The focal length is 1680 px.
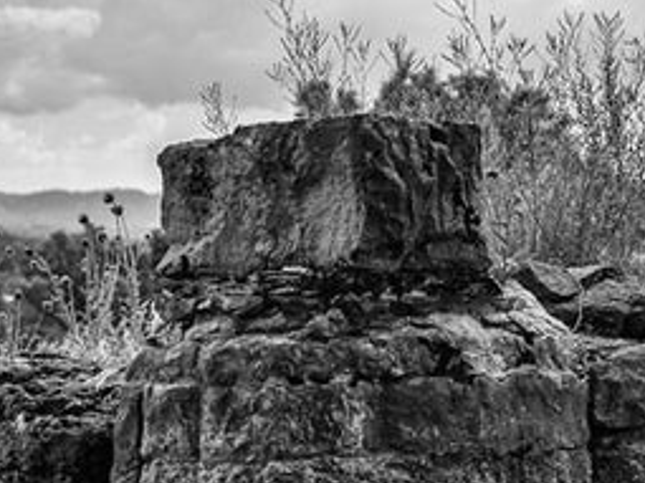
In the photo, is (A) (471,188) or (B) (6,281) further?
(B) (6,281)

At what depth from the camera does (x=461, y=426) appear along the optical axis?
3.93 metres

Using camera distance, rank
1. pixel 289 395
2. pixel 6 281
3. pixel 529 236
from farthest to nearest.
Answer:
pixel 6 281, pixel 529 236, pixel 289 395

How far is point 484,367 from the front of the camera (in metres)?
3.99

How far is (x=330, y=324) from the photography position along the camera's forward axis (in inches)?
156

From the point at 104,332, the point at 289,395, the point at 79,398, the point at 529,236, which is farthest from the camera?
the point at 104,332

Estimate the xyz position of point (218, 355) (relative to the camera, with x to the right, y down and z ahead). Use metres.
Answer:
(-0.24, 0.27, 3.96)

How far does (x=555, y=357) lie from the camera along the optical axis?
4.20 metres

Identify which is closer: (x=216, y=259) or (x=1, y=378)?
(x=216, y=259)

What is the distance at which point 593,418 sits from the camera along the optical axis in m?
4.32

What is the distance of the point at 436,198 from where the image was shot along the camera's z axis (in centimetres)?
406

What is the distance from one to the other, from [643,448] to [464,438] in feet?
2.07

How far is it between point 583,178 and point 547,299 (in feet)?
6.08

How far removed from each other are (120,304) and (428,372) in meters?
6.28

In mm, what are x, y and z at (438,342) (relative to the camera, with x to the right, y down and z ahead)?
(276, 240, 3971)

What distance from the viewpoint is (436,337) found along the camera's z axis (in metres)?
3.97

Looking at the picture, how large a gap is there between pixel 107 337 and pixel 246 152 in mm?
3427

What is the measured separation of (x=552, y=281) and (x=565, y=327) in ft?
1.11

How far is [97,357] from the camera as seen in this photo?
6174 mm

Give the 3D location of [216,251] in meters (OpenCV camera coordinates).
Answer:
(-0.27, 0.03, 4.21)

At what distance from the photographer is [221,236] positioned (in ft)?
13.8

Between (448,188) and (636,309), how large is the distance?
841mm

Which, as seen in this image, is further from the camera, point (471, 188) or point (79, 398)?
point (79, 398)
